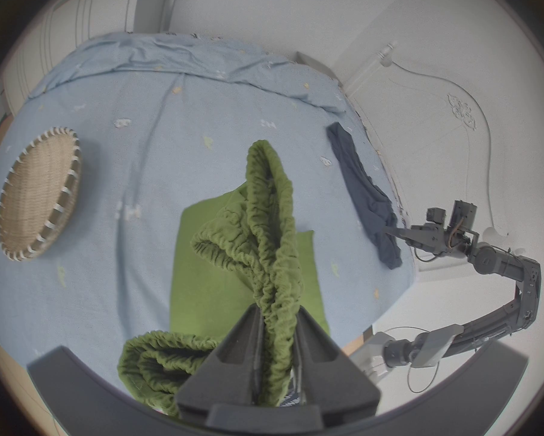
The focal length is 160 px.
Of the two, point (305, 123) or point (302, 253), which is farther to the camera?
point (305, 123)

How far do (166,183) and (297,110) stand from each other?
55.4 centimetres

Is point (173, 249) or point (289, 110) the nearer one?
point (173, 249)

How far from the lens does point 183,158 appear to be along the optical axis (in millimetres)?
300

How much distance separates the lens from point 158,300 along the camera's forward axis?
0.20m

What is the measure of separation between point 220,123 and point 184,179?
0.19 m

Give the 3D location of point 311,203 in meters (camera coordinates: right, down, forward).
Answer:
(0.105, -0.039, 0.413)

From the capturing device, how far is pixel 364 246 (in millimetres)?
462

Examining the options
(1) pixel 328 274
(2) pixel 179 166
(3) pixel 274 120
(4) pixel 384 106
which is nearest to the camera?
(2) pixel 179 166

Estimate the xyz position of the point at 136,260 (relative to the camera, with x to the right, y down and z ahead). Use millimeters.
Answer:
(-228, 69, 208)

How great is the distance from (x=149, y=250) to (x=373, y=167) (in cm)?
92.9

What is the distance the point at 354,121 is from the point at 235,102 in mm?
761

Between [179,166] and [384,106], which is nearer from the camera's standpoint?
[179,166]

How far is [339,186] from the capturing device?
49.9cm

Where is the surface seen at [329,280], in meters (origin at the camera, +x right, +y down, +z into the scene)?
(0.143, 0.156, 0.360)

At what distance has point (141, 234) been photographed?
0.733ft

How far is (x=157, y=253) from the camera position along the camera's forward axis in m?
0.23

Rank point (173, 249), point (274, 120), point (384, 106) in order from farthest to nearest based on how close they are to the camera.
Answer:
point (384, 106)
point (274, 120)
point (173, 249)

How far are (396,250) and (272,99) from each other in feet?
2.40

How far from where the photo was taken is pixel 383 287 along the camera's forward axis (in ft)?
1.48

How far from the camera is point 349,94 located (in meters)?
0.94

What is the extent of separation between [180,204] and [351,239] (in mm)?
458

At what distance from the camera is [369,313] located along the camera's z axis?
0.39m
